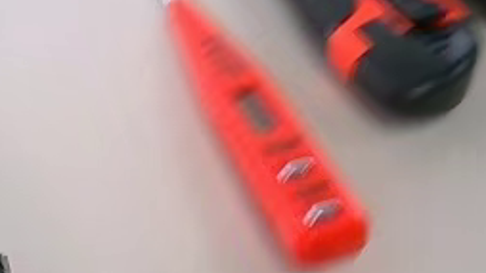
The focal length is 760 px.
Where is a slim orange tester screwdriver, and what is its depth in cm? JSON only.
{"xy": [318, 220], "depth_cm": 14.3}
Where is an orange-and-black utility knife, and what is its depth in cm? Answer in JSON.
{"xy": [398, 39], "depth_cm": 17.7}
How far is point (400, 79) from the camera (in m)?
0.172
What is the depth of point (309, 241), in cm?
14.1
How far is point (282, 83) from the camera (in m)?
0.183
